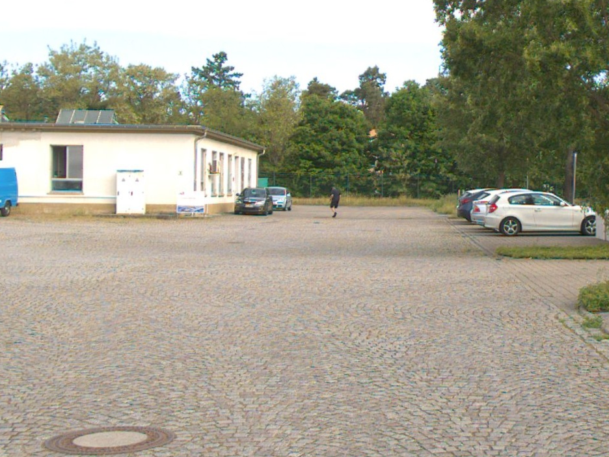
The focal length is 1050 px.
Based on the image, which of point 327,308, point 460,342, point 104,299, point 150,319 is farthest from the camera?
point 104,299

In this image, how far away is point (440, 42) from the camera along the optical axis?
25.3 metres

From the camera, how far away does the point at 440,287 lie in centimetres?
1617

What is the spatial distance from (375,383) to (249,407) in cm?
124

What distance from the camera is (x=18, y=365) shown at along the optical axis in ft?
31.9

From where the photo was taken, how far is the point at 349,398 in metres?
7.85

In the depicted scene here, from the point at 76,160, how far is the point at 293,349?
44500 millimetres

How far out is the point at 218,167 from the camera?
56.5 meters

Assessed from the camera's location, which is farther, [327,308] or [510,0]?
[510,0]

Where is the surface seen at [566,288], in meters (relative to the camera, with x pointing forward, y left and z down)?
(15.64, -3.95, 0.87)

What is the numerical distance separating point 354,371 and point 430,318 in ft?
11.7

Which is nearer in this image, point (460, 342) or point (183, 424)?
point (183, 424)

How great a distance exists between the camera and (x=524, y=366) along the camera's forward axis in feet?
29.3

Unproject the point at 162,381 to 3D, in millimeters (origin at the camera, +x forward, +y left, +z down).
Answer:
(8737, 1133, 1169)

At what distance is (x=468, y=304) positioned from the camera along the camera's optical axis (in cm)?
1361

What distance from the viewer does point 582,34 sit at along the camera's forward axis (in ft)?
79.5

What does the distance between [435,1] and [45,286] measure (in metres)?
11.3

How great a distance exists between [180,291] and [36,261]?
267 inches

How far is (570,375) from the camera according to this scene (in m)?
8.44

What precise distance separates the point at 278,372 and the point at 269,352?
1217 mm

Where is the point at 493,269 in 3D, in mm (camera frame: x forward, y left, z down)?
(19379, -3520, 747)

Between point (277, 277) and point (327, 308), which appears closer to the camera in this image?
point (327, 308)

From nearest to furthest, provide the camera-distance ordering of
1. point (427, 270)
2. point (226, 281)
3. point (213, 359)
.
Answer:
point (213, 359), point (226, 281), point (427, 270)
